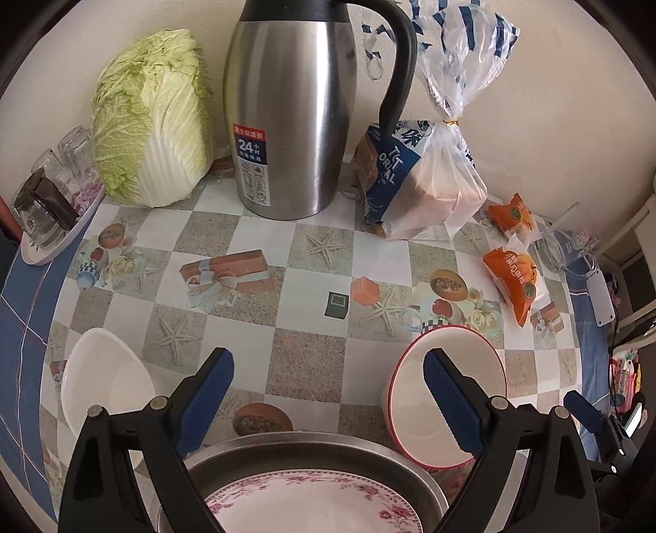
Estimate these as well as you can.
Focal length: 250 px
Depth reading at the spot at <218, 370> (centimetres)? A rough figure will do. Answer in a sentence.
The spot at <218, 370> is at a depth of 9 cm.

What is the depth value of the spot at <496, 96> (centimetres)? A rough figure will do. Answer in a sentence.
The distance from the camera to the spot at <496, 96> comes out to 21 cm.

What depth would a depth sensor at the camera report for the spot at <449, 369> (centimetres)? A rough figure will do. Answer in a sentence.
The depth of the spot at <449, 369> is 9 cm.

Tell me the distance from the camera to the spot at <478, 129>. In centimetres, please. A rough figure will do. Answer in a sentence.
Seen from the camera, the spot at <478, 129> lies at a depth of 26 cm.

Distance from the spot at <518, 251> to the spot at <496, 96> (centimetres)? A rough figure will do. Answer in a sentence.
Measured in 3D, the distance from the spot at <496, 96> to the spot at <518, 251> is 22 cm.

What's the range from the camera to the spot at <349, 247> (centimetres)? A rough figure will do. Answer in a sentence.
The spot at <349, 247> appears at a camera distance of 27 cm.

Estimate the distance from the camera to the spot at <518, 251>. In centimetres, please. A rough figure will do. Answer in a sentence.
Seen from the camera, the spot at <518, 251> lies at a depth of 25 cm.

